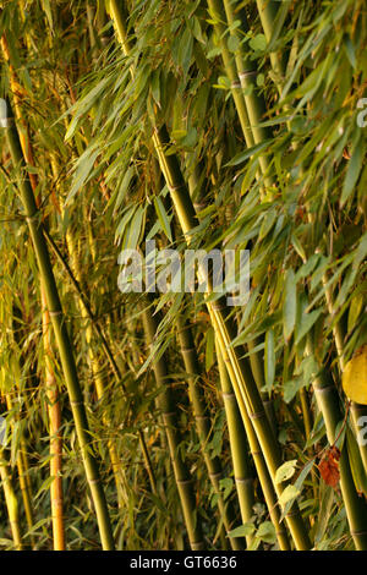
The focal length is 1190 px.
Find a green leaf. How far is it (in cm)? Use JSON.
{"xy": [163, 217], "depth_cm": 262.9}
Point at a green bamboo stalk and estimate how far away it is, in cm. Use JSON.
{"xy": [225, 337], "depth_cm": 264.3}
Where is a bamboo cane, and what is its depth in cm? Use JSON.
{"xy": [173, 439], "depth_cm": 330.1}
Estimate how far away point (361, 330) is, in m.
2.164
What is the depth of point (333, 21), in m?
1.961
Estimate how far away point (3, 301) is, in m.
3.434
